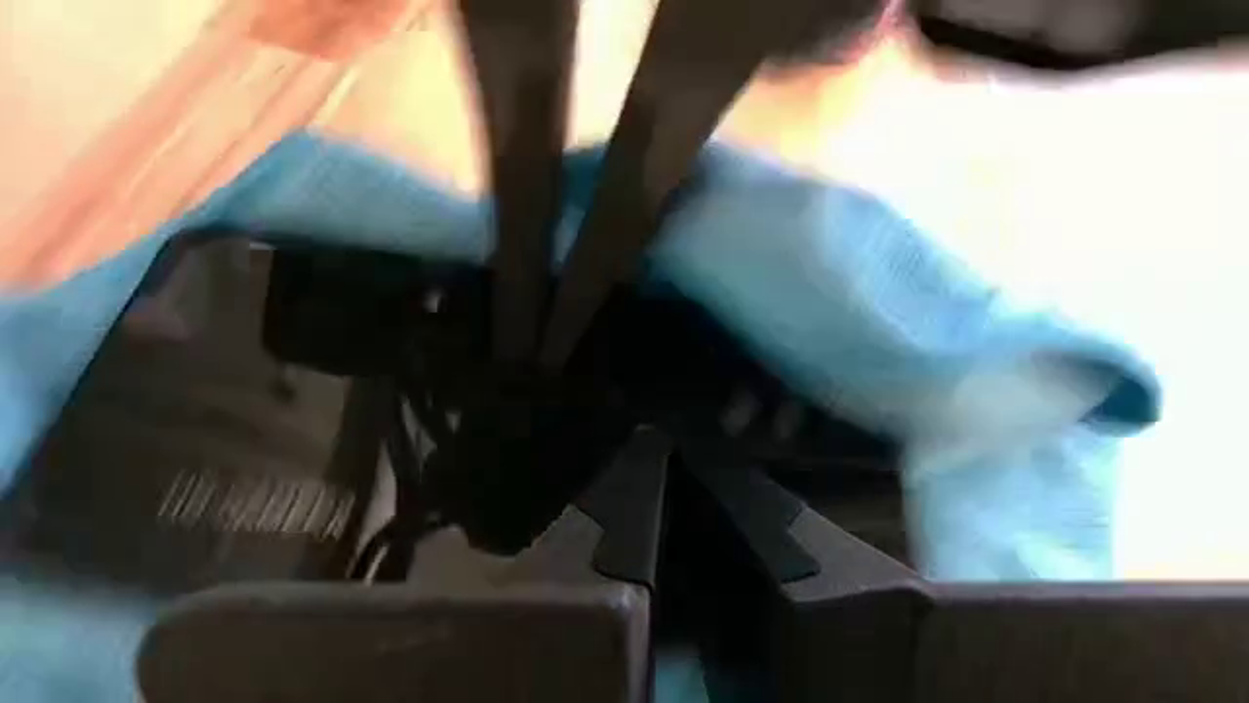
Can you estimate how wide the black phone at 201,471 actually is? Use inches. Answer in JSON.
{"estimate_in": 2.0}
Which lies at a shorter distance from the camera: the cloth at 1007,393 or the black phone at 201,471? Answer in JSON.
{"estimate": "black phone"}
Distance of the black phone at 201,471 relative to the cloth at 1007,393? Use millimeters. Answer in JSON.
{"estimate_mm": 147}
